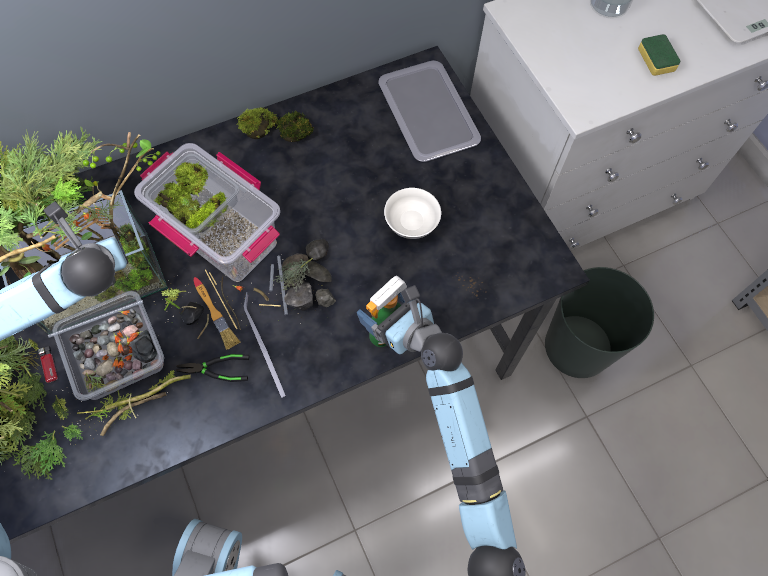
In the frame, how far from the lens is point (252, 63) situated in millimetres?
1660

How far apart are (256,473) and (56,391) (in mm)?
820

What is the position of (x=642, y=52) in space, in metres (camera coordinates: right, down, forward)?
(0.634, -0.578, 1.741)

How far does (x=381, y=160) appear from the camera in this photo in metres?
1.730

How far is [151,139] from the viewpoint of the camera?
5.670ft

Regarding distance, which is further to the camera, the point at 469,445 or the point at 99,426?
the point at 99,426

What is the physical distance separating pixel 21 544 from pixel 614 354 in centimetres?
179.9

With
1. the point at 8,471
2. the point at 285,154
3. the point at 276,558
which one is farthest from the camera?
the point at 276,558

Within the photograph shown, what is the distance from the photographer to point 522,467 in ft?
7.156

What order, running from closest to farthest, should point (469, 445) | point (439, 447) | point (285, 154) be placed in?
point (469, 445), point (285, 154), point (439, 447)

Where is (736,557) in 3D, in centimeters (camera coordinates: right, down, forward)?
(103.4, 79.1, 208.3)

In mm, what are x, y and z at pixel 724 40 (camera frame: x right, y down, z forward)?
(852, -619, 1776)

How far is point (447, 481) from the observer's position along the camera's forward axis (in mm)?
2160

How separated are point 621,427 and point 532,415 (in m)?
0.281

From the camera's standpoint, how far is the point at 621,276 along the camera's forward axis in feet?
6.959

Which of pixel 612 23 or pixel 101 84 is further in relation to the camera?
pixel 612 23

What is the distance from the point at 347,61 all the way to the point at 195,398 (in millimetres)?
917

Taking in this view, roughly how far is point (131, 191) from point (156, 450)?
0.626 metres

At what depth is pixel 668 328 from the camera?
2379 millimetres

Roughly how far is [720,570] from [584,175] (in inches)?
48.00

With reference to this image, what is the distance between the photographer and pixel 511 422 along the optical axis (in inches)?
88.11

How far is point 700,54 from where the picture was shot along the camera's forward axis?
1.756 meters

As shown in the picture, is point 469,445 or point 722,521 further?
point 722,521
